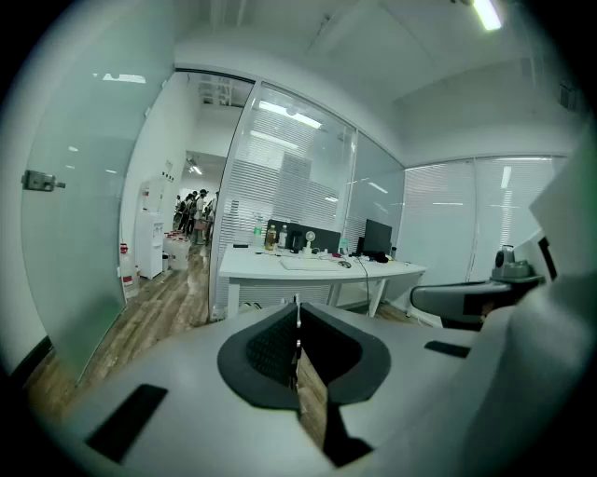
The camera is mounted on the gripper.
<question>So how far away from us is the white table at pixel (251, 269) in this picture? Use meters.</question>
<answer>0.622 meters</answer>
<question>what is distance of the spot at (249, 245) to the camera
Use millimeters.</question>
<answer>1164 millimeters</answer>
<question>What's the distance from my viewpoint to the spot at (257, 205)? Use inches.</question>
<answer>45.8 inches</answer>
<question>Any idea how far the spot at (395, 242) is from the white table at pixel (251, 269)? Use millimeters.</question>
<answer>2301 millimeters</answer>
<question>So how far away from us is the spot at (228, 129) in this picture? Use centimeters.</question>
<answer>238.9 centimeters</answer>
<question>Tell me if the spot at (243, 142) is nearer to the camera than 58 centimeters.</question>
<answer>no</answer>
